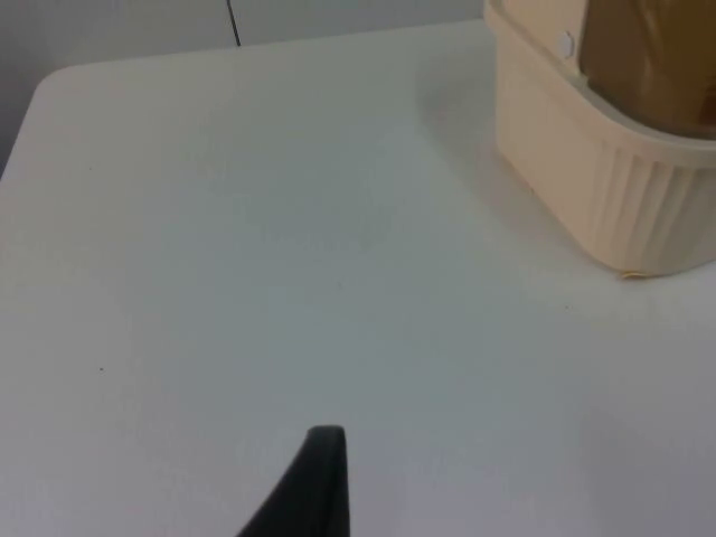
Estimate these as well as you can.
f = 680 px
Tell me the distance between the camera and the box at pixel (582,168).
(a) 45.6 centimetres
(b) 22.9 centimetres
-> a
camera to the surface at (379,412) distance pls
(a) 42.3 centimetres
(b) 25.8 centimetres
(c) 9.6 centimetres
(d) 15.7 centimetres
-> a
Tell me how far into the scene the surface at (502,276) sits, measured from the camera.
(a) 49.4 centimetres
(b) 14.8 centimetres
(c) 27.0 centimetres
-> a
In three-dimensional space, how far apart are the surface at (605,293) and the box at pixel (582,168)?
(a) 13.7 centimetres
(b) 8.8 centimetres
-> b
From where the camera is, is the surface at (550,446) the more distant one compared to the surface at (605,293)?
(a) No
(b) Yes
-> a
